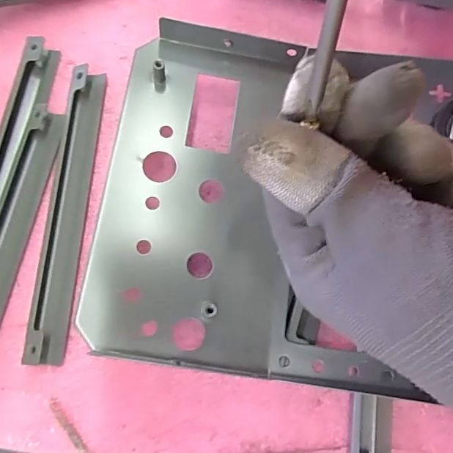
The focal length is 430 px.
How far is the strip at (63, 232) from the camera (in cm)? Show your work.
Edges: (86, 64), (36, 364)
Real span ~ 14.8 cm
Apparent span = sqrt((86 - 36)**2 + (364 - 64)**2) = 304 px
Distance = focal length * real span / apparent span = 430 * 14.8 / 304 = 20.9 cm
